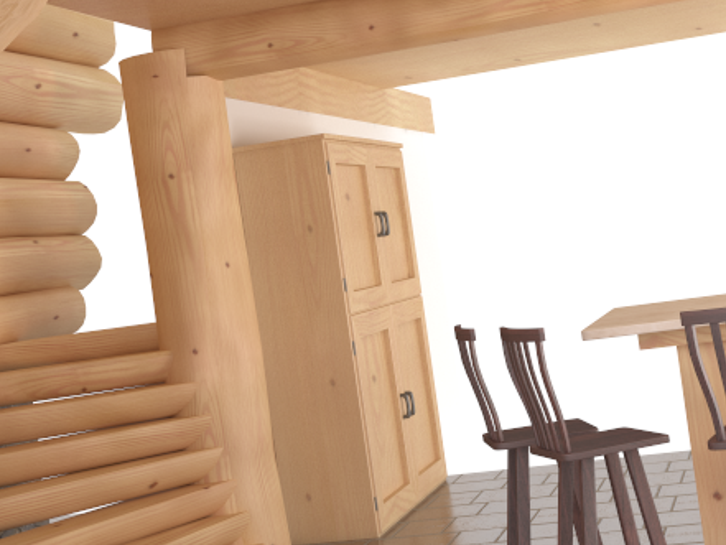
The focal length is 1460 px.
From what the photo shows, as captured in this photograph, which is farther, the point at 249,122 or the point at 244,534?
the point at 249,122

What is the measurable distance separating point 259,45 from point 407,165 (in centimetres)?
519

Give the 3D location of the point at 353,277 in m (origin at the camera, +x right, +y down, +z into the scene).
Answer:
(-0.06, 0.03, 8.94)

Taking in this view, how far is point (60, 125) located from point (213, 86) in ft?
6.05

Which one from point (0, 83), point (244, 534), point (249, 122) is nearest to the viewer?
point (244, 534)

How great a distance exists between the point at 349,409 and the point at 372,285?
990 millimetres

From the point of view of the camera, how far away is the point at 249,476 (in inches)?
315

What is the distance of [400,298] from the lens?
978cm

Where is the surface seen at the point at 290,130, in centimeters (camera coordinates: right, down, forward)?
(-49, -96, 993)

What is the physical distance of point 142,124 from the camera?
7.97 meters

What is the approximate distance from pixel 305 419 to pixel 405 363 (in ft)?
4.24

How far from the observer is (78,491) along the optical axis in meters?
7.36

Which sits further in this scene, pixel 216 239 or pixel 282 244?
pixel 282 244

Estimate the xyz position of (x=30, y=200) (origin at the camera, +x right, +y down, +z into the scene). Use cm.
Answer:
(-198, -43, 881)

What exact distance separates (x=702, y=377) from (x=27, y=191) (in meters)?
5.03

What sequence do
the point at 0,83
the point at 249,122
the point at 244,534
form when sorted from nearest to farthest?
1. the point at 244,534
2. the point at 0,83
3. the point at 249,122

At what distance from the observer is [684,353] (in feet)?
18.5

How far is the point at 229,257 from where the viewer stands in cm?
808

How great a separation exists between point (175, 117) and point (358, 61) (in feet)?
9.15

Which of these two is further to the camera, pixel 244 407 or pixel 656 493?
pixel 656 493

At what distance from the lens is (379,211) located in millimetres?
9421

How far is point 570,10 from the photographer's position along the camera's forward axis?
7.44 metres

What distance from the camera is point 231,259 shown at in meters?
8.09
